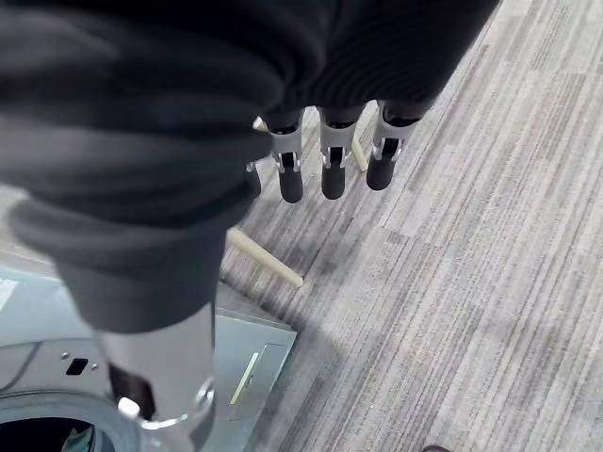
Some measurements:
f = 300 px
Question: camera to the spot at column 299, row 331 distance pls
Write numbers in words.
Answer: Sixty-four centimetres

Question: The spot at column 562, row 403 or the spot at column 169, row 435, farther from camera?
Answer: The spot at column 562, row 403

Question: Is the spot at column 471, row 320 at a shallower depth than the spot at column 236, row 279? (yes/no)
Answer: Yes

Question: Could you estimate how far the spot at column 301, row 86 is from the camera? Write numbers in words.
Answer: Seven centimetres

